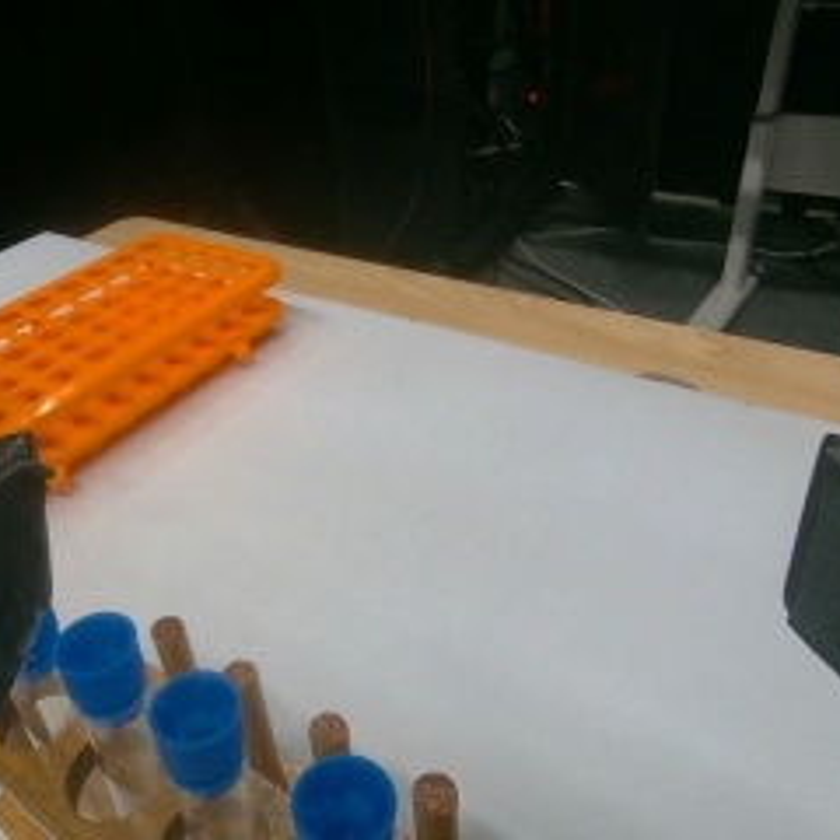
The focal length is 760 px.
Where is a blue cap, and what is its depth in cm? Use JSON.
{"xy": [197, 701], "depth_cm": 13.6}
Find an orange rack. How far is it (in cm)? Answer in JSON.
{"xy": [78, 358], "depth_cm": 40.1}
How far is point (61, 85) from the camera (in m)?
1.377
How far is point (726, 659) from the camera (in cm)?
26.8
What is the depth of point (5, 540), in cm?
7.7
